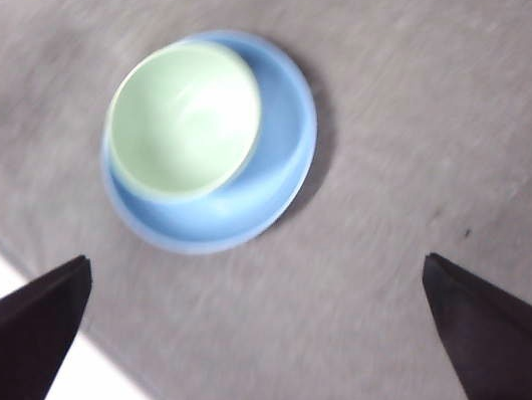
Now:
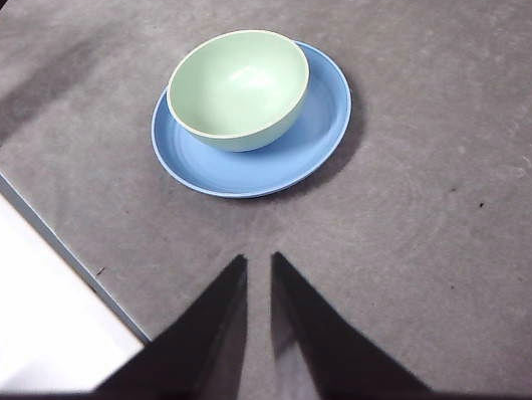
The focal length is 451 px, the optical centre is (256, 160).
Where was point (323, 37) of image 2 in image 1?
[279, 14]
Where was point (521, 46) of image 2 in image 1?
[519, 6]
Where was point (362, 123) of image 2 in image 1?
[333, 133]
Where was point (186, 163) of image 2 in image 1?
[150, 202]
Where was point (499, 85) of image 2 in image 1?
[490, 68]
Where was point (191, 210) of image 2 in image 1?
[165, 253]
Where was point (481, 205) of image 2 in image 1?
[467, 233]
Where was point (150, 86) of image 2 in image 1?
[98, 97]
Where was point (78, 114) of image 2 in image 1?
[31, 142]
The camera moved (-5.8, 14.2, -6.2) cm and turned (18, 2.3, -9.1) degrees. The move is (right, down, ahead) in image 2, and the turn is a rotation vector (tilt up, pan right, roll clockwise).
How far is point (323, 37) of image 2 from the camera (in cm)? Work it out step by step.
Match in image 1: (279, 14)
Lens distortion: small
Without the rotation = (279, 14) rotated by (-18, -2.3, 9.1) degrees = (271, 164)
Shift in y = 164 - 37 = 127 px
Pixels from centre = 164 - 160 = 4 px
Depth = (focal length * move down - pixels from centre * move ahead) / shift = (451 * 14.2 - 4 * (-6.2)) / 127 = (6404.2 - (-24.8)) / 127 = 6429 / 127 = 50.6 cm
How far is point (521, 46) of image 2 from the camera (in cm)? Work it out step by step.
Match in image 1: (519, 6)
Lens distortion: small
Without the rotation = (519, 6) rotated by (-18, -2.3, 9.1) degrees = (494, 193)
Shift in y = 193 - 46 = 147 px
Pixels from centre = 193 - 160 = 33 px
Depth = (focal length * move down - pixels from centre * move ahead) / shift = (451 * 14.2 - 33 * (-6.2)) / 147 = (6404.2 - (-204.6)) / 147 = 6608.8 / 147 = 45.0 cm
